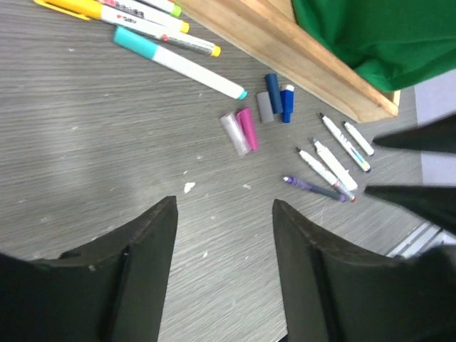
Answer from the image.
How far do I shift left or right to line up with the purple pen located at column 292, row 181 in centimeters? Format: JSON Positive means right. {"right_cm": 7.3}
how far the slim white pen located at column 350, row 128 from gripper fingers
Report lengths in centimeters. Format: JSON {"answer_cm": 30.0}
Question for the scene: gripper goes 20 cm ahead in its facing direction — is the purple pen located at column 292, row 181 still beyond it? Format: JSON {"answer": false}
